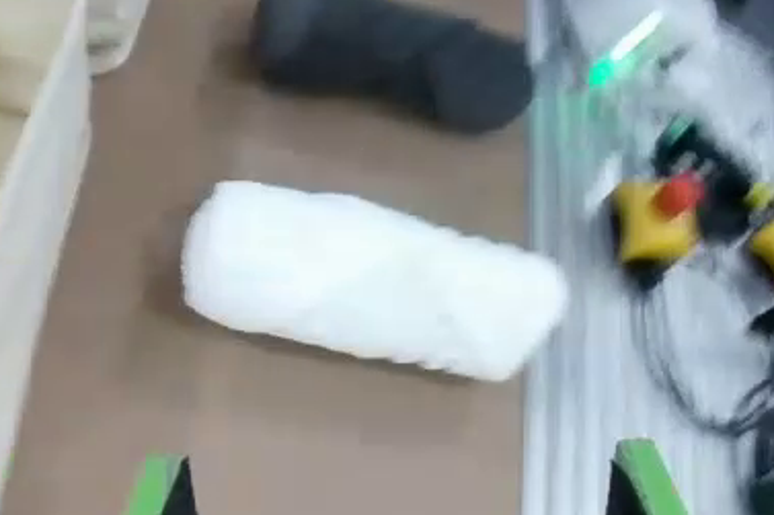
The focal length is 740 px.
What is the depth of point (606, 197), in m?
0.791
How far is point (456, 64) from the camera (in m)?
0.507
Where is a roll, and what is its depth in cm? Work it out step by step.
Location: (343, 273)
Edge pixels: (185, 239), (556, 320)
Span in the image = sqrt((556 - 185)^2 + (320 - 239)^2) = 380 px
Real span ≈ 22.1 cm
Depth = focal length * real span / span in the image = 740 * 22.1 / 380 = 43.0 cm
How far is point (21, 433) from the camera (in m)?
0.372
